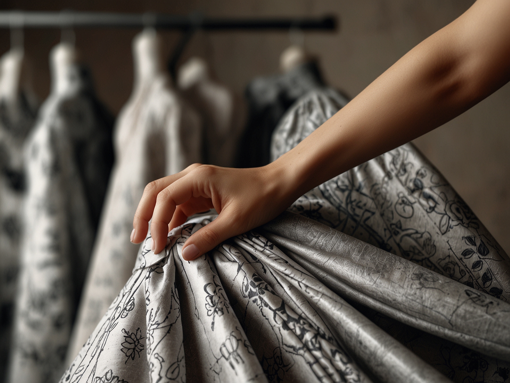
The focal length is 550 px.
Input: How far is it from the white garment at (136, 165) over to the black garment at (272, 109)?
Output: Approx. 0.41 m
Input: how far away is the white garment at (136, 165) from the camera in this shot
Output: Approx. 1.36 m
